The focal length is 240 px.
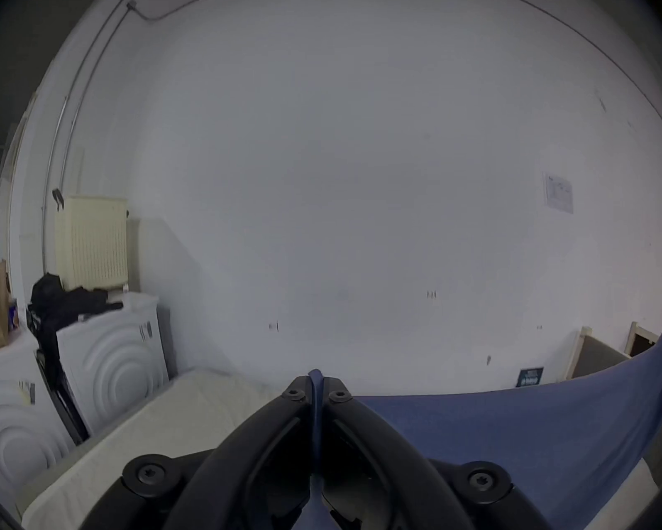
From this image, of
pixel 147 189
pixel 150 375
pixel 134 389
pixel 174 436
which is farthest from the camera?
pixel 147 189

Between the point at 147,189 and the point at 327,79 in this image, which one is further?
the point at 147,189

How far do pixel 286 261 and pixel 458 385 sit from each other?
3.105 feet

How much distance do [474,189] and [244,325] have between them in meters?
1.142

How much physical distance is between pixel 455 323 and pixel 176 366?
4.813 ft

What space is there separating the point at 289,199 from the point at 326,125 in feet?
1.151

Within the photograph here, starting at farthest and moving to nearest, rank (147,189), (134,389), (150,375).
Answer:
(147,189) → (150,375) → (134,389)

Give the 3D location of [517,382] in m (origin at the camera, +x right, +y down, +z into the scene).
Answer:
(0.939, 0.568, 0.841)

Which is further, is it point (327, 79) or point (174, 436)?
point (327, 79)

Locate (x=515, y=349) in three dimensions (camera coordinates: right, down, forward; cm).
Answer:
(86.3, 38.2, 83.8)

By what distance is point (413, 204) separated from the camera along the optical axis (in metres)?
0.856

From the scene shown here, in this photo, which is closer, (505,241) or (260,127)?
(505,241)

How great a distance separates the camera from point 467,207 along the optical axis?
2.710 feet

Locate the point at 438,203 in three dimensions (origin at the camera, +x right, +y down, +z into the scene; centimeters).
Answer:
(41.9, -24.1, 84.1)

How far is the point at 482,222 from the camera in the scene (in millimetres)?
822

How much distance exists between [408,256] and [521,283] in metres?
0.546

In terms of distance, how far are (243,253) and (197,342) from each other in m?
0.553

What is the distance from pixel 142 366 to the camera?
2.622 feet

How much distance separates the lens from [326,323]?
945mm

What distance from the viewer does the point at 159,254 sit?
3.428ft

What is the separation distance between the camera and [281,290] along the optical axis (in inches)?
37.78

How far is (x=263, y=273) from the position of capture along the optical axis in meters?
0.965

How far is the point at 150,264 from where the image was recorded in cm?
106.0
